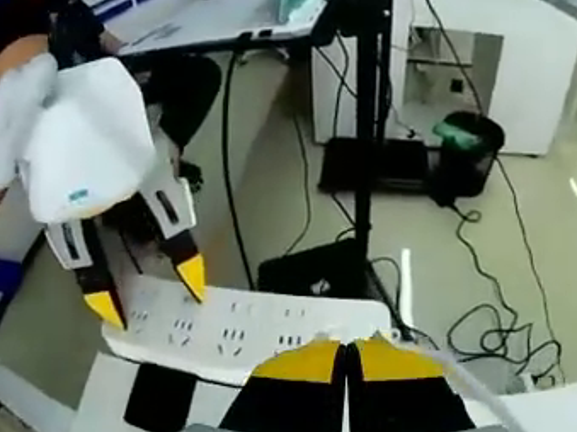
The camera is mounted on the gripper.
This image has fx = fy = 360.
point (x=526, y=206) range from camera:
4.2 feet
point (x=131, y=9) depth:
5.8 feet
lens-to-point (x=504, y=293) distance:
3.4 feet
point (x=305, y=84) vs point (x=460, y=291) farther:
point (x=305, y=84)
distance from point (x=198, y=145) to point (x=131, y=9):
3.3 feet
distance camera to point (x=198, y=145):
6.2 feet
